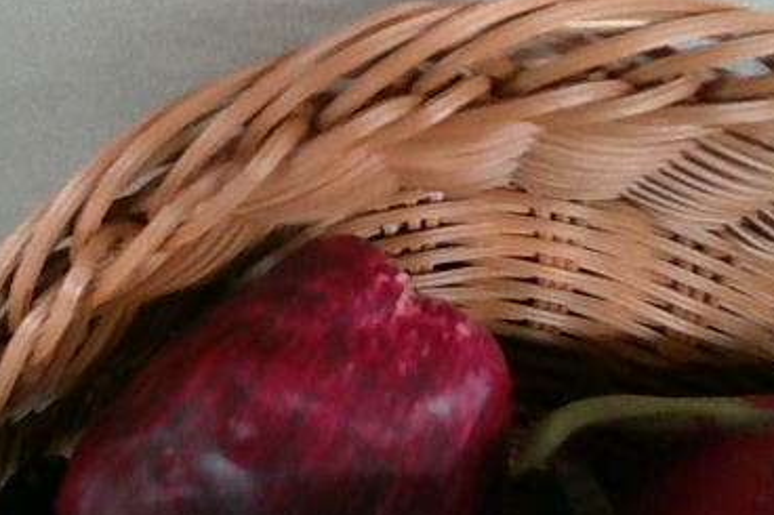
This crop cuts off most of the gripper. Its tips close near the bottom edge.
Query: What's the fingertip-to-target distance if the target is the dark red apple at (289, 484)? Round it.
Result: 5 centimetres.
